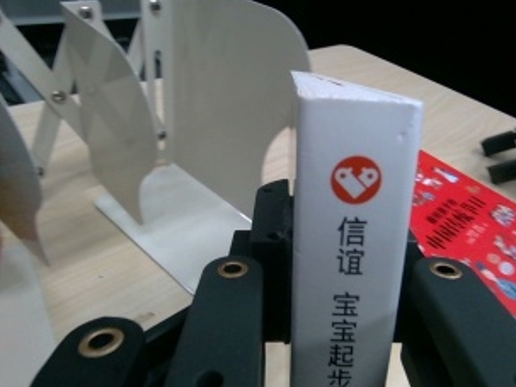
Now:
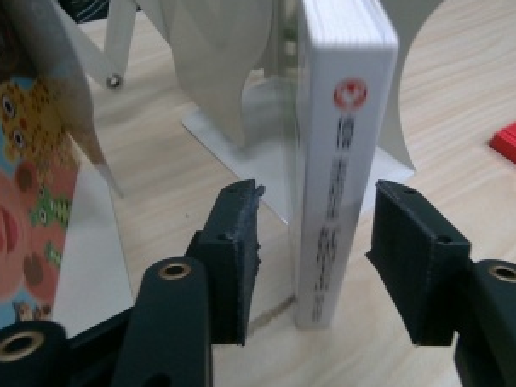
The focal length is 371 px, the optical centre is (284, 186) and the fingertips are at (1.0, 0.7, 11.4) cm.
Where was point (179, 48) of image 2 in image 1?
[95, 148]
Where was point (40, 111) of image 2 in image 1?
out of view
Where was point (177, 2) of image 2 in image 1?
[95, 115]
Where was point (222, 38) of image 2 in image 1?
[130, 139]
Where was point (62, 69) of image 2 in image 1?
[2, 169]
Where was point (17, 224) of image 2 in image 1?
out of view
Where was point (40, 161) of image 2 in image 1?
out of view
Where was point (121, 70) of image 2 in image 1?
[44, 164]
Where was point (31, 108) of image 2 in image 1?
out of view
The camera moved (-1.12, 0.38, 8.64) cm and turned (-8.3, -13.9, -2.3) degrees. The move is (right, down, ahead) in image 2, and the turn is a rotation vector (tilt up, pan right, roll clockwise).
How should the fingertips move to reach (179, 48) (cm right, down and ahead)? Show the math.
Match in image 1: (95, 148)
Lens distortion: small
Corrected for the turn = (95, 148) rotated by (8.3, 13.9, 2.3) degrees = (197, 93)
Parallax in y = 93 - 48 = 45 px
Pixels from centre = 93 - 186 = -93 px
Depth = (focal length * move down - pixels from centre * move ahead) / parallax = (371 * 0.38 - (-93) * 8.64) / 45 = (140.98 - (-803.52)) / 45 = 944.5 / 45 = 21.0 cm
Right of the camera = (x - centre x) * depth / focal length = (179 - 284) * 21.0 / 371 = -5.9 cm
Down from the camera = (y - centre y) * depth / focal length = (48 - 186) * 21.0 / 371 = -7.8 cm
From the fingertips = (right, down, depth) - fingertips = (-5.9, -7.8, 21.0) - (1.0, 0.7, 11.4) = (-6.9, -8.5, 9.6) cm
Between the fingers? no
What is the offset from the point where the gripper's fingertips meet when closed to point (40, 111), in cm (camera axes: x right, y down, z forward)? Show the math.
Match in image 1: out of view, so can't triangulate
Depth: about 17.4 cm
Right of the camera: about -11.6 cm
Down from the camera: about -3.5 cm
From the fingertips = (right, down, depth) - fingertips = (-11.6, -3.5, 17.4) - (1.0, 0.7, 11.4) = (-12.6, -4.2, 6.0) cm
Between the fingers? no
